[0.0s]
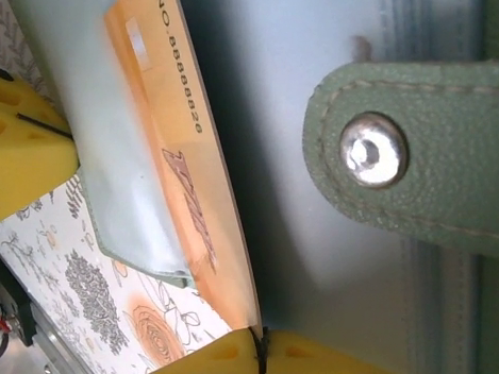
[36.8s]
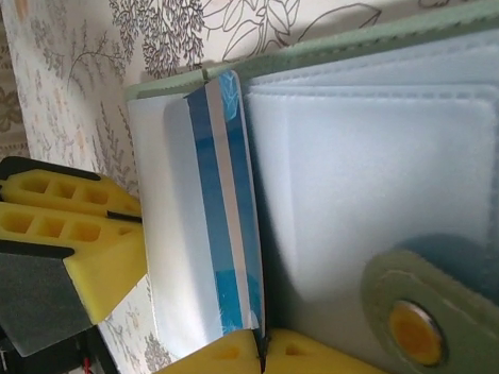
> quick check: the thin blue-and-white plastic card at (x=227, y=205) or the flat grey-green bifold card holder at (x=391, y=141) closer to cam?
Looks like the flat grey-green bifold card holder.
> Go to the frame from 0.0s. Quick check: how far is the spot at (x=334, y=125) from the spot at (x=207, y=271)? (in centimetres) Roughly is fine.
Estimated: 6 cm.
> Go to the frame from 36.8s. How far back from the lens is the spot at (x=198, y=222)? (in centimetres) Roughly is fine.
About 13 cm from the camera.
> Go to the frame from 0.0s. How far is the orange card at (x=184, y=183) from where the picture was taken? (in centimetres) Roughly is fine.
About 10 cm from the camera.
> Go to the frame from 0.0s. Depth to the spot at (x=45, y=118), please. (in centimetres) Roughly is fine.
15 cm or so.
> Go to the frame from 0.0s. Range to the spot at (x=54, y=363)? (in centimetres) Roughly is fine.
I'd say 35 cm.
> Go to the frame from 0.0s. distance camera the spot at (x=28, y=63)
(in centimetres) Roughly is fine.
Around 17 cm.
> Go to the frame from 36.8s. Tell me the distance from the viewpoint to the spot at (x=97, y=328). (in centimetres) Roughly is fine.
Approximately 40 cm.
